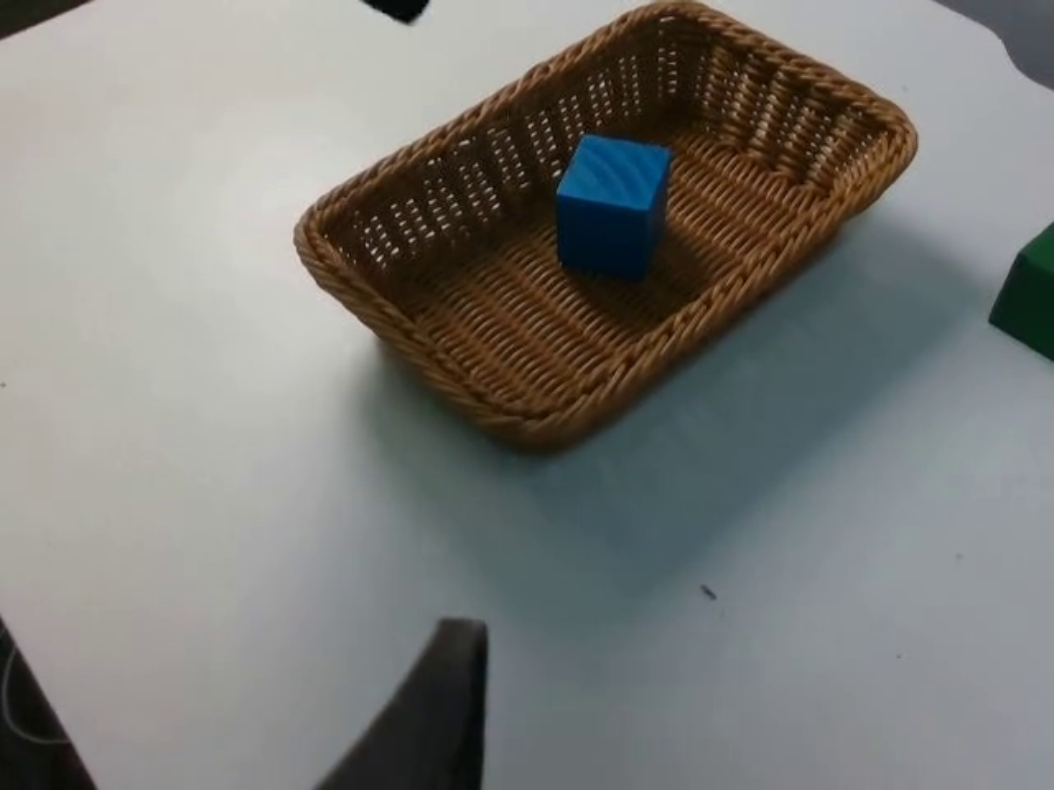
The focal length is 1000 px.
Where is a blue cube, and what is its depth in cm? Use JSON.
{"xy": [613, 188], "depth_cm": 51.9}
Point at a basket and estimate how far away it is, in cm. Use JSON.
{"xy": [433, 246], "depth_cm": 57.0}
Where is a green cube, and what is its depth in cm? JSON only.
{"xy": [1023, 311], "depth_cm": 51.9}
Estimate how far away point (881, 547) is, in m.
0.462
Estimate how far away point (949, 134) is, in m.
0.635
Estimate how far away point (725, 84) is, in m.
0.610
